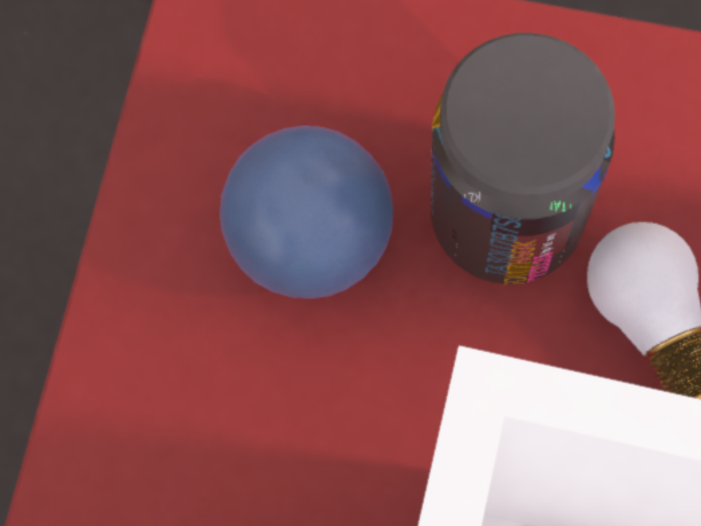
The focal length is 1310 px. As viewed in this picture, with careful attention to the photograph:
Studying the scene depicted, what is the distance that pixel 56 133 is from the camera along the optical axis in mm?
1419

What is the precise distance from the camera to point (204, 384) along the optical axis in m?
0.528

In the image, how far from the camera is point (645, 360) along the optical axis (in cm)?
52.1

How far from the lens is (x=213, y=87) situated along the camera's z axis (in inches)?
22.20

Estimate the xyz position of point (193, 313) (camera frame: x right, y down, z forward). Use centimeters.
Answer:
(-6.3, 2.1, 53.6)

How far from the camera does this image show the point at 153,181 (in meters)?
0.553

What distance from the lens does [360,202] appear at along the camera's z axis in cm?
48.4

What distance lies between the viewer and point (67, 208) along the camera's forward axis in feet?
4.574

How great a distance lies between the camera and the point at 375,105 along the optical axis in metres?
0.558

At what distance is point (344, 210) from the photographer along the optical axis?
0.480 m
